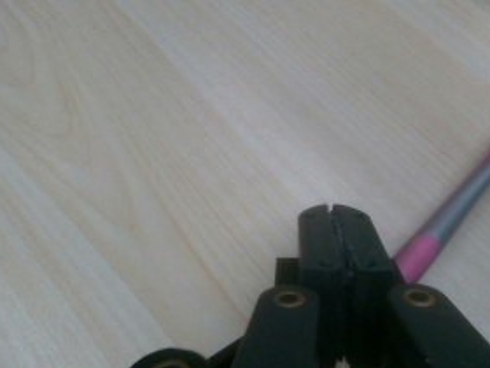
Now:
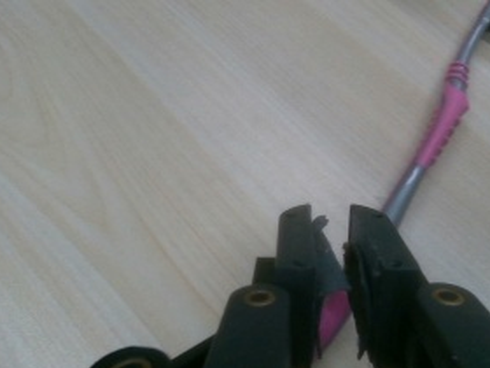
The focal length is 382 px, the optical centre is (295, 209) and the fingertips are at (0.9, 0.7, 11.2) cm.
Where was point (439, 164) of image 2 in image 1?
out of view
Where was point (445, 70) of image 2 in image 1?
out of view
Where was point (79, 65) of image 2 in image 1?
[108, 50]
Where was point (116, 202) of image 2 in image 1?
[146, 202]
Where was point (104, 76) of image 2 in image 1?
[135, 62]
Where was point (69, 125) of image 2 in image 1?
[95, 115]
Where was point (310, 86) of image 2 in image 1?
[370, 80]
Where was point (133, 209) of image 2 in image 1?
[166, 211]
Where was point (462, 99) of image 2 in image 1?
out of view
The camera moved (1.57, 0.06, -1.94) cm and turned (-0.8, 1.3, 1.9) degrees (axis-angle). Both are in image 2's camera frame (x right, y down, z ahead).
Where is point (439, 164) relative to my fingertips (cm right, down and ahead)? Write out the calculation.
Match in image 1: out of view, so can't triangulate
Depth by eye ~ 14.9 cm
Right of the camera = (x - centre x) * depth / focal length = (439 - 295) * 14.9 / 382 = 5.6 cm
Down from the camera = (y - centre y) * depth / focal length = (164 - 209) * 14.9 / 382 = -1.8 cm
Offset = (right, down, depth) - fingertips = (5.6, -1.8, 14.9) - (0.9, 0.7, 11.2) = (4.7, -2.5, 3.7) cm
Is that point where the fingertips would close? no
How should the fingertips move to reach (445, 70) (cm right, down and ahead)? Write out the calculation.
Match in image 1: out of view, so can't triangulate
Depth by eye ~ 16.2 cm
Right of the camera = (x - centre x) * depth / focal length = (445 - 295) * 16.2 / 382 = 6.4 cm
Down from the camera = (y - centre y) * depth / focal length = (70 - 209) * 16.2 / 382 = -5.9 cm
Offset = (right, down, depth) - fingertips = (6.4, -5.9, 16.2) - (0.9, 0.7, 11.2) = (5.5, -6.6, 5.0) cm
Is that point where the fingertips would close? no
